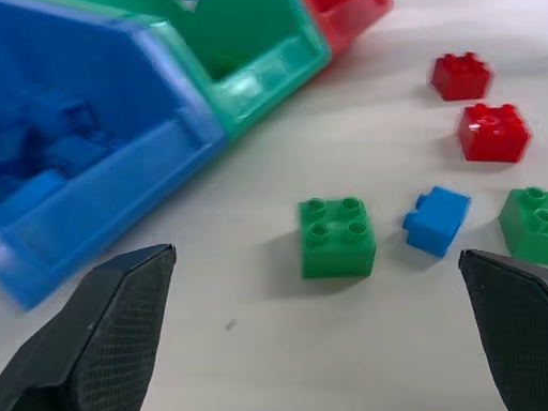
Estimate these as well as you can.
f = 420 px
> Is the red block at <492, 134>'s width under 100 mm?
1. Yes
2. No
1.
